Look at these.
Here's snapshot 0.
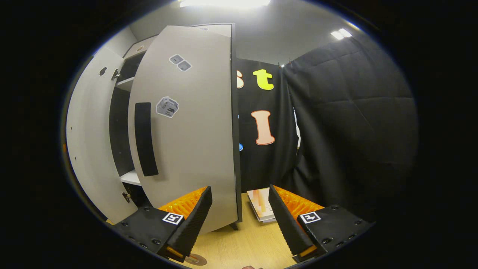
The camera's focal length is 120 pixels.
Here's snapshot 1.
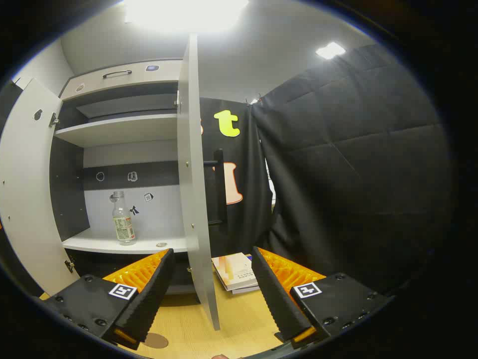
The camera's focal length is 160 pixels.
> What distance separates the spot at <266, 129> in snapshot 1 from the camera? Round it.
About 118 cm.
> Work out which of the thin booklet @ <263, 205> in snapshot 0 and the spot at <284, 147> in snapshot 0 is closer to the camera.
The closer one is the thin booklet @ <263, 205> in snapshot 0.
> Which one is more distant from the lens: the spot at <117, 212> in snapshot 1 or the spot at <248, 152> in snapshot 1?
The more distant is the spot at <248, 152> in snapshot 1.
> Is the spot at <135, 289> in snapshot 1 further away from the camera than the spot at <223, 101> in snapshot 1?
no
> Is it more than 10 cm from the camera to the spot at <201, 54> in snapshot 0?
yes
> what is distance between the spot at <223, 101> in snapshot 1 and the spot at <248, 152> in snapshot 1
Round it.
It comes to 57 cm.
